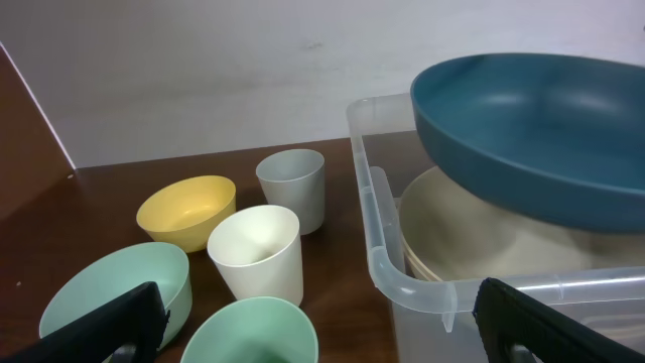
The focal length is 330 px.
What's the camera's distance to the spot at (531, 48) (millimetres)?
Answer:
Approximately 542 mm.
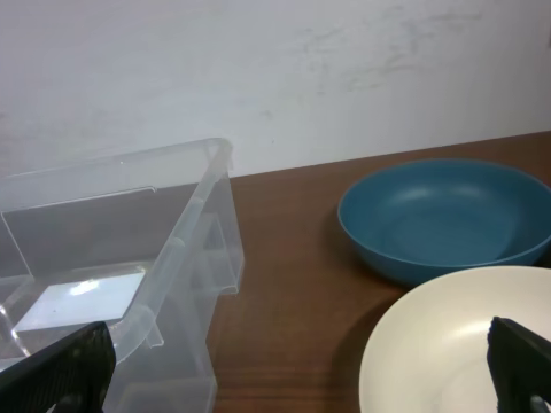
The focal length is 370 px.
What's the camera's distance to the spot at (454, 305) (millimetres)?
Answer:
Approximately 276 mm.
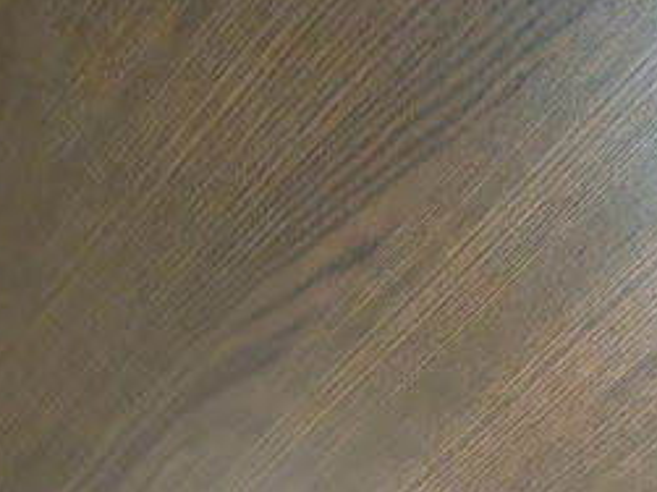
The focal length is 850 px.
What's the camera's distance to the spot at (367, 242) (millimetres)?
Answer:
Approximately 274 mm.
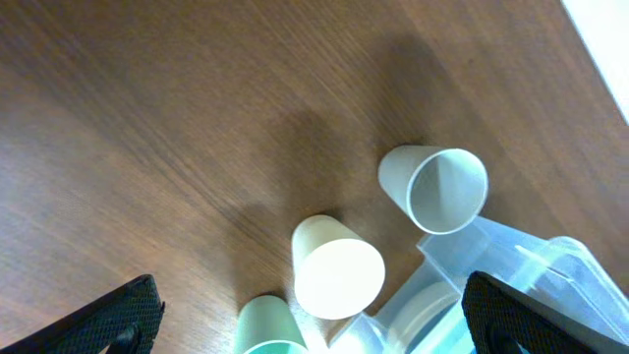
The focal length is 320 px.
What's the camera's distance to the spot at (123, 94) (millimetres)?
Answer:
Approximately 272 mm.
